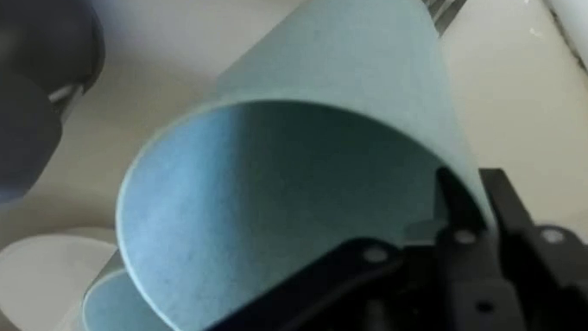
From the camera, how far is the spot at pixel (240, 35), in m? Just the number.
0.31
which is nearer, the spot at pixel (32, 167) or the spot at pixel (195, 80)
spot at pixel (32, 167)
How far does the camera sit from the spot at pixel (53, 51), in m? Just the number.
0.30
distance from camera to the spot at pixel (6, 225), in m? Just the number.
0.44
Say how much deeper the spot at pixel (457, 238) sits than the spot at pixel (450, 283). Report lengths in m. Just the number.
0.02
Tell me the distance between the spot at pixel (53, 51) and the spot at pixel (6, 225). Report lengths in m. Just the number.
0.18
